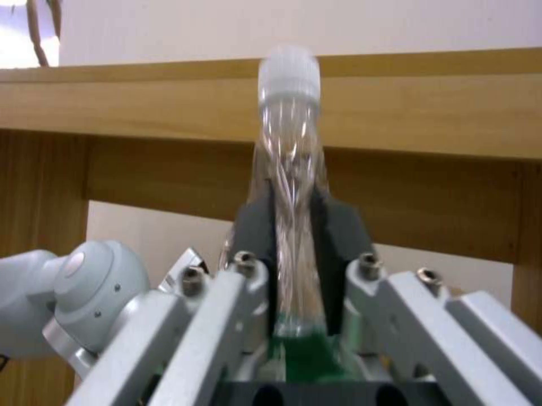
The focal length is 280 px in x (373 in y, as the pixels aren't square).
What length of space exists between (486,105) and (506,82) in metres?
0.026

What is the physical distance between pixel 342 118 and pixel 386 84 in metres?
0.062

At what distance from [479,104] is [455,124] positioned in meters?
0.030

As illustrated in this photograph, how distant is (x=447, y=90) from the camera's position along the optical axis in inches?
13.12

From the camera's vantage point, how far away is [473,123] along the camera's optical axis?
12.85 inches

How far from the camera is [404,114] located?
1.135ft

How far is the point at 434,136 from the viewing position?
0.337 metres

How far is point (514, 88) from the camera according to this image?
317 millimetres

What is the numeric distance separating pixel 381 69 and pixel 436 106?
74 mm

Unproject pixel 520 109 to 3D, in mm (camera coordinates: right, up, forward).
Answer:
(294, 82, 322)

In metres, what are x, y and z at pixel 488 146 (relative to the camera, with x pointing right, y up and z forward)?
(0.260, 0.049, 0.327)

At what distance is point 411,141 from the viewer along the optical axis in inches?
13.50

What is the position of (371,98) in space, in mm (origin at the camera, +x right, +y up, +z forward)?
(129, 100, 355)

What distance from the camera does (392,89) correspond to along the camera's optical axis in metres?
0.348

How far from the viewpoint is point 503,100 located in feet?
1.050

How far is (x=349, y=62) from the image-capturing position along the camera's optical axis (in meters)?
0.358
